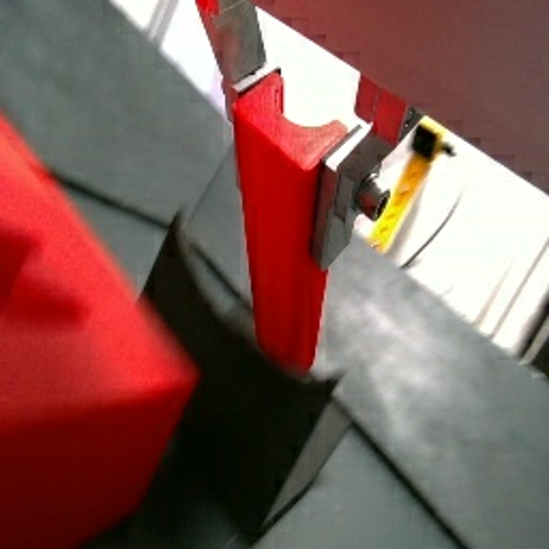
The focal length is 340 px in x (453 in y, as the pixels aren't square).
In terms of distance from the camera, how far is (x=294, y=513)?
7.51 inches

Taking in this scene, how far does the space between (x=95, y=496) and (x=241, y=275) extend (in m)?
0.356

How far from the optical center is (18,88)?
31.6 cm

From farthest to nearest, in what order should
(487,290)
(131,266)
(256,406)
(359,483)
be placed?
(487,290) > (131,266) > (359,483) > (256,406)

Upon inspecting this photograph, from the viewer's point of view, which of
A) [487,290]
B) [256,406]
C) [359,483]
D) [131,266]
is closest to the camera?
[256,406]

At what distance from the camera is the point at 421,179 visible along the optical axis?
0.535 metres

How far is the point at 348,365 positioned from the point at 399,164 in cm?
33.0

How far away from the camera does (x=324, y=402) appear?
0.145 metres

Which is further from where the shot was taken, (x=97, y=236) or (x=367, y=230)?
(x=367, y=230)

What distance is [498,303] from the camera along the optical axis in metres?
0.471

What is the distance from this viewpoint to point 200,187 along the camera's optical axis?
0.543 metres

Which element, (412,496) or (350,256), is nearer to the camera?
(412,496)

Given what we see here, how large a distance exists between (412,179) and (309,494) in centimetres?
44.9

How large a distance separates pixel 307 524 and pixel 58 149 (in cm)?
35.0

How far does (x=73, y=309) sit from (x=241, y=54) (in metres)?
0.090

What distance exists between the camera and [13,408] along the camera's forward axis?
7.0cm

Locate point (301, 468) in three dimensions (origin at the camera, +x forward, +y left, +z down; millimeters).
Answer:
(216, -22, 93)

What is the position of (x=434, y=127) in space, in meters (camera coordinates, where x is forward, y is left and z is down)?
(0.500, -0.249, -0.168)

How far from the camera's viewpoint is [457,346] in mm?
409

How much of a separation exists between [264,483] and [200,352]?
0.059 metres

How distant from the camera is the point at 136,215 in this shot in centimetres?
43.2

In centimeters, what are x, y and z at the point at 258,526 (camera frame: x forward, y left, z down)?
(15.3, 0.4, 8.6)
